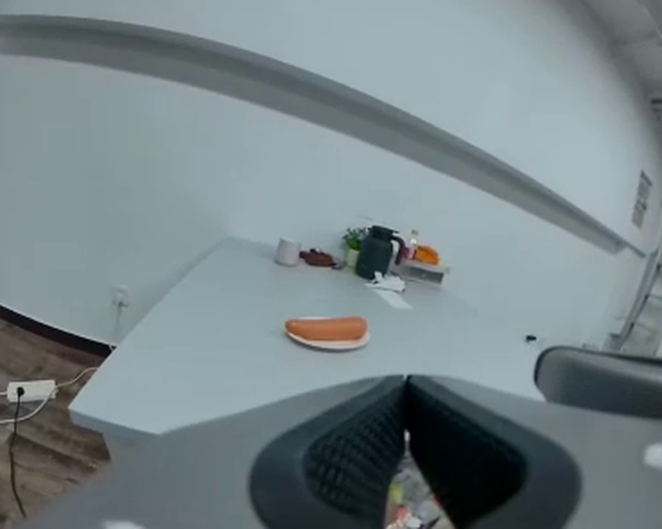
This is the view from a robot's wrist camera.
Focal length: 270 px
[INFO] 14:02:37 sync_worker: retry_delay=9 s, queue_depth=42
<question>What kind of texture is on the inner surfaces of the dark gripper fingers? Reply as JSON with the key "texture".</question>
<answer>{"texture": "crosshatched"}</answer>
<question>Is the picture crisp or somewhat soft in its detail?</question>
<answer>Somewhat soft</answer>
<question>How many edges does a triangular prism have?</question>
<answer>Nine edges</answer>
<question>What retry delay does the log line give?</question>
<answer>The retry delay is 9 s.</answer>
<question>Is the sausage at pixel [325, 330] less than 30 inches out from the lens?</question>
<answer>yes</answer>
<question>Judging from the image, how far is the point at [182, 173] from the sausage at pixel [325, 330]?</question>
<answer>Looks like 37.4 inches.</answer>
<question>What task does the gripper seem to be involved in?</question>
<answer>Possibly reaching for food on a plate</answer>
